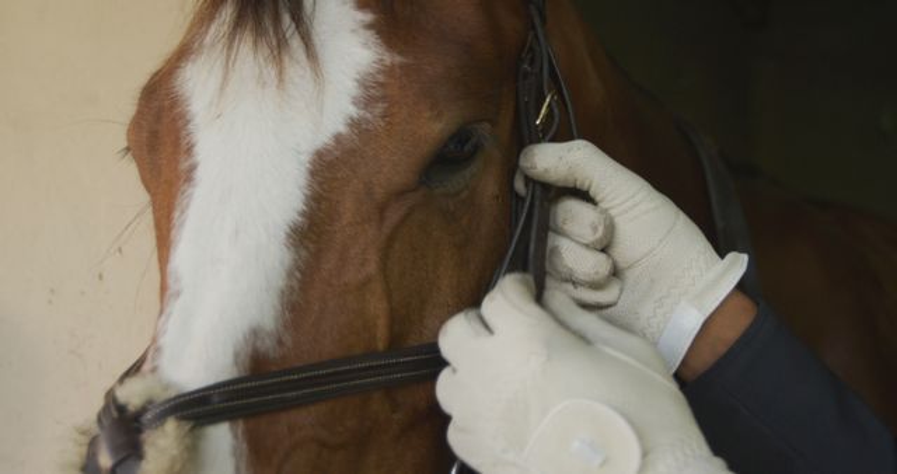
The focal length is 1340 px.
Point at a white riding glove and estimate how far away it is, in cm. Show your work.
Position in the image: (638, 247)
Edges: (551, 143), (700, 328)
Apparent span = sqrt((700 - 551)**2 + (328 - 143)**2) = 238 px
Physical span ~ 14.5 cm
Depth = focal length * physical span / apparent span = 1340 * 14.5 / 238 = 81.6 cm
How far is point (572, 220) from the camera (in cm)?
82.1
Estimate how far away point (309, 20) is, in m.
0.778
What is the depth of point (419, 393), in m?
0.774
